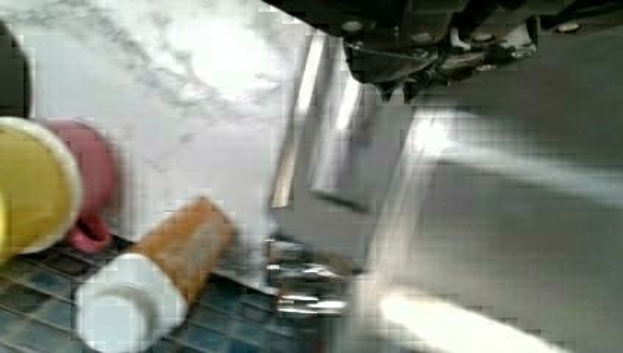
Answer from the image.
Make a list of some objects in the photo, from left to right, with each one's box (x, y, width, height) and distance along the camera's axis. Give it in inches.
- yellow mug: [0, 118, 82, 144]; 13.1 in
- pink mug: [41, 121, 75, 132]; 15.9 in
- orange bottle white cap: [76, 288, 78, 65]; 9.8 in

